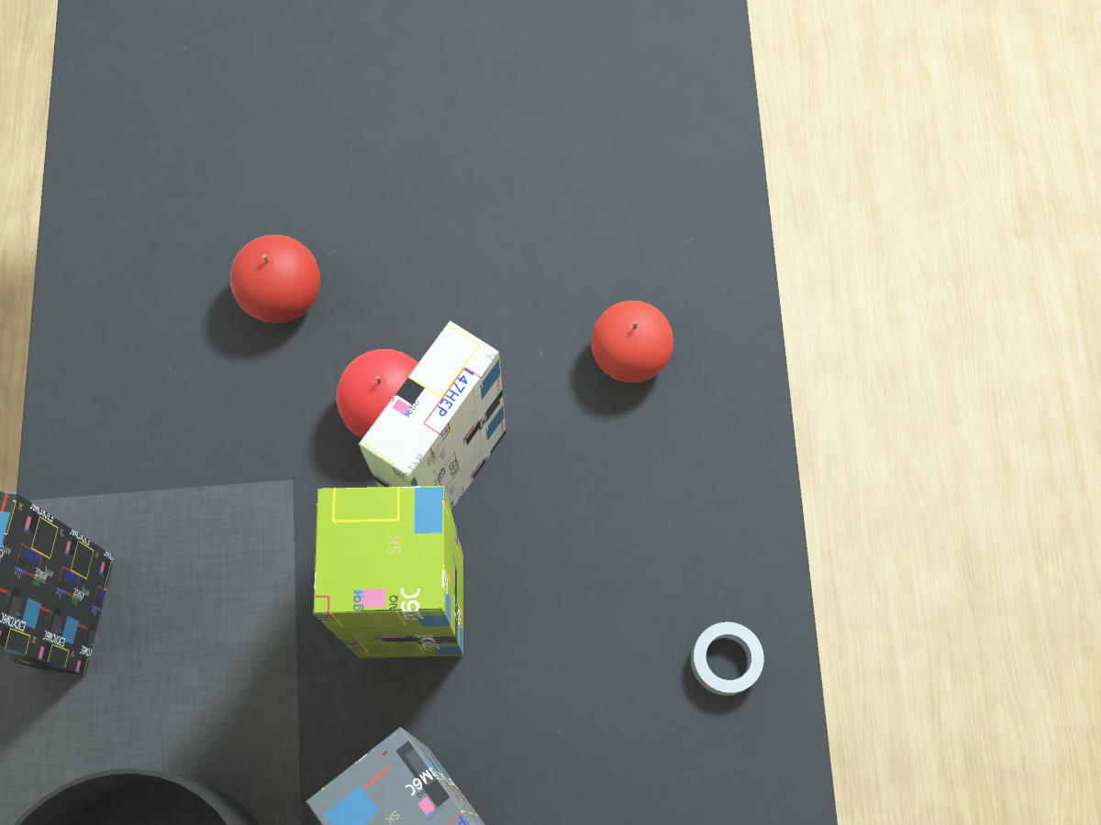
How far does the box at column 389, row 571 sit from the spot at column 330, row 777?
0.231 metres.

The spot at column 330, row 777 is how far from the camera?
0.892 metres.

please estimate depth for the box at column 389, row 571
0.738 metres.

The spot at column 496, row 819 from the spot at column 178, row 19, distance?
0.698 metres.

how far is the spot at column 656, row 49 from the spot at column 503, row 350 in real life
0.297 metres.

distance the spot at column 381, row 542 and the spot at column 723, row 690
0.290 metres.

